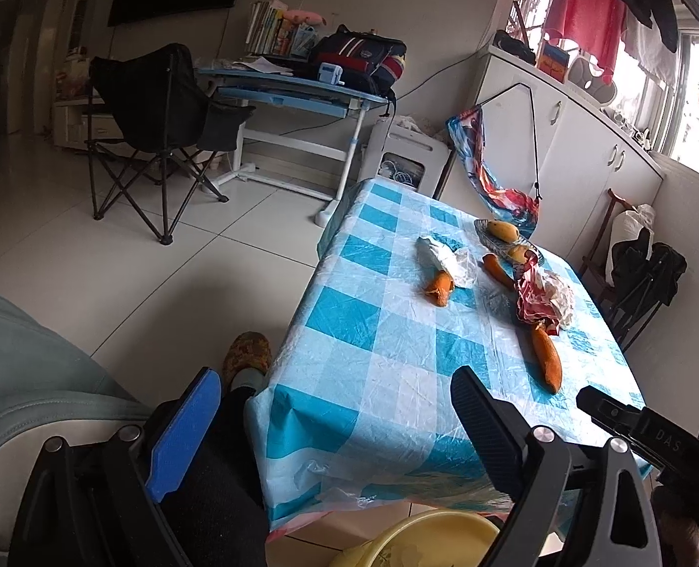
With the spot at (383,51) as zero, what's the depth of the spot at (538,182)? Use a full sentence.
Depth-wise, the spot at (538,182) exceeds the spot at (383,51) by 24.7 cm.

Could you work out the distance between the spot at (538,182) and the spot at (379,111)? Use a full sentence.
The actual distance between the spot at (538,182) and the spot at (379,111) is close to 80.7 cm.

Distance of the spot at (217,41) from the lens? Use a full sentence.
From the lens, the spot at (217,41) is about 124.3 cm away.

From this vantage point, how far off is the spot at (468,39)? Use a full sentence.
Measured from the camera, the spot at (468,39) is 106.5 cm away.

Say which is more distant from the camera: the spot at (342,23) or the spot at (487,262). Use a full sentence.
From the camera's viewpoint, the farther of the spot at (342,23) and the spot at (487,262) is the spot at (342,23).

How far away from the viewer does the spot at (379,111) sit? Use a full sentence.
From the lens, the spot at (379,111) is about 124.2 cm away.

